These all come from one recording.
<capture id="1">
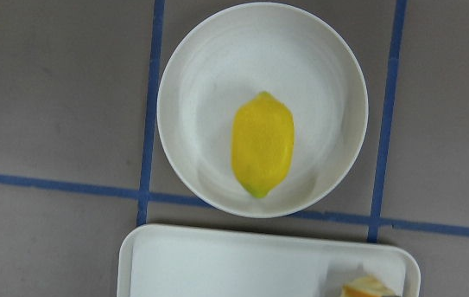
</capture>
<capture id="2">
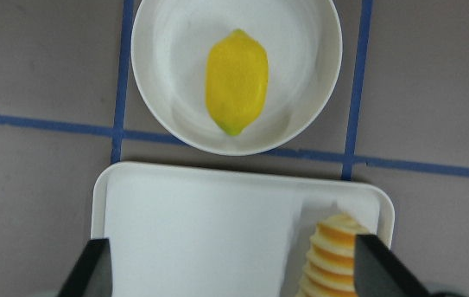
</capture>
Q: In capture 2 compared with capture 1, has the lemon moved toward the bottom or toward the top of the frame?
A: Toward the top.
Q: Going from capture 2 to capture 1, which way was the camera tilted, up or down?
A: Up.
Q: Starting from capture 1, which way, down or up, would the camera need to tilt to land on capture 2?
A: Down.
